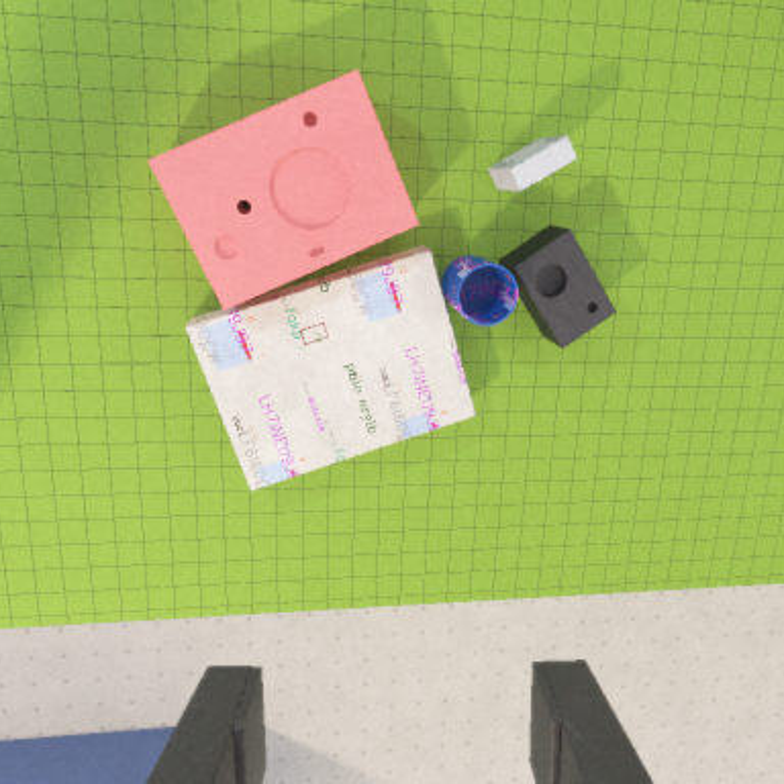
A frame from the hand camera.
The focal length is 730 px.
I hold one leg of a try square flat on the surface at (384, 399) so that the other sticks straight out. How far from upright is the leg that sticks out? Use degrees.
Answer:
Approximately 0 deg
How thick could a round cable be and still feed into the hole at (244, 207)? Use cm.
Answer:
Approximately 0.8 cm
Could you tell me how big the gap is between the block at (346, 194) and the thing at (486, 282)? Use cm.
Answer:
Approximately 4.1 cm
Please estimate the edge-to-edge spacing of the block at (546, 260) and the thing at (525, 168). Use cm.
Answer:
Approximately 3.8 cm
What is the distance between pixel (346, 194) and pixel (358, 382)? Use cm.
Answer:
Approximately 11.8 cm
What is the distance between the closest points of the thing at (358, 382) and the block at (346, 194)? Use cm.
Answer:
Approximately 0.6 cm
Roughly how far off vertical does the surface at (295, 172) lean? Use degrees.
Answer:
Approximately 90 deg
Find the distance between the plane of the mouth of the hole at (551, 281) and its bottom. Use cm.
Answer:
Approximately 1.1 cm
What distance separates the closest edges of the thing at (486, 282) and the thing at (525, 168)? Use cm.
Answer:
Approximately 4.4 cm
